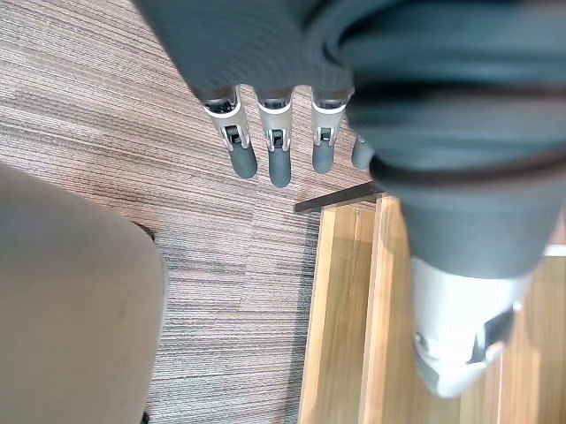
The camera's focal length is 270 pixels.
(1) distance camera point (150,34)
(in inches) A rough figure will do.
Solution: 20 in
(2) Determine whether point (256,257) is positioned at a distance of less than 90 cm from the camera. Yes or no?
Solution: Yes
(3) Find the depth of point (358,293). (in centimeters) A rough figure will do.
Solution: 57 cm
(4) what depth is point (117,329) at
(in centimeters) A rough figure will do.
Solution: 17 cm
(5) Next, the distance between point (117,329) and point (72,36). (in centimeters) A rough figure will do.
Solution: 56 cm
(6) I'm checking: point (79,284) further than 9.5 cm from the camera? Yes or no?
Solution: Yes
